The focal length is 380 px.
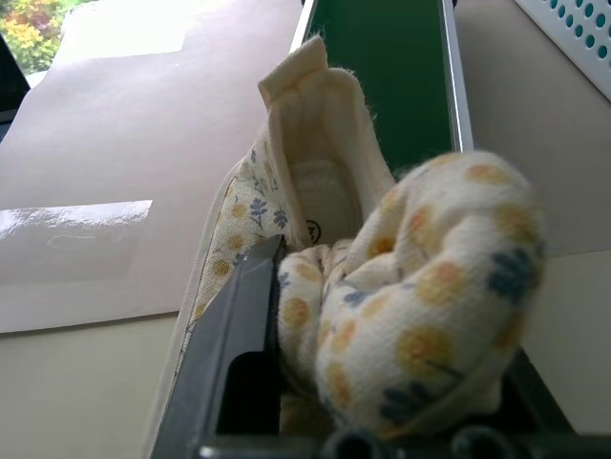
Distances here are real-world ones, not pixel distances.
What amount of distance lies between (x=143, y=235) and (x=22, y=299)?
0.184ft

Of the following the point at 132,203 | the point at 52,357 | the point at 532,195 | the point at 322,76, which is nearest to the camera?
the point at 532,195

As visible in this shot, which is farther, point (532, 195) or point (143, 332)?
point (143, 332)

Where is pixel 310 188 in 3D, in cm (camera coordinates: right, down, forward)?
(0.1, -1.2, 10.9)

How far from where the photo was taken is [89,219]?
0.598ft

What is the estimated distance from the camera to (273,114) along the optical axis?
99mm

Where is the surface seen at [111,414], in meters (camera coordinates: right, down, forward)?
(-0.069, 0.065, 0.132)

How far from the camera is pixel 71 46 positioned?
0.280m

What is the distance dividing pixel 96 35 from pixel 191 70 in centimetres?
10.2

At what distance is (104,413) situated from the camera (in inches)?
5.20

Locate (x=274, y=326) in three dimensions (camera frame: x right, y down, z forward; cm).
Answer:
(-0.5, 1.6, 6.2)

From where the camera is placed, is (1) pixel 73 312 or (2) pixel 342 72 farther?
(1) pixel 73 312

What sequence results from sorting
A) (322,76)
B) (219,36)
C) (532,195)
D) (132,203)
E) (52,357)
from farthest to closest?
1. (219,36)
2. (132,203)
3. (52,357)
4. (322,76)
5. (532,195)

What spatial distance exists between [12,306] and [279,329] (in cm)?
15.5

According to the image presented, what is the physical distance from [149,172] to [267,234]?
0.117 meters

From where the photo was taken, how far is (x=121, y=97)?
239mm

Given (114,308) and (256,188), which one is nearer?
(256,188)

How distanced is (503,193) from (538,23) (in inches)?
11.14

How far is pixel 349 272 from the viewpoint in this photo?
0.212ft

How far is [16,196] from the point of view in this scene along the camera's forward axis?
0.197 m

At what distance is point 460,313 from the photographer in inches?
2.26

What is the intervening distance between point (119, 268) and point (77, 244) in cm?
2.9

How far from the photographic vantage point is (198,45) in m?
0.268
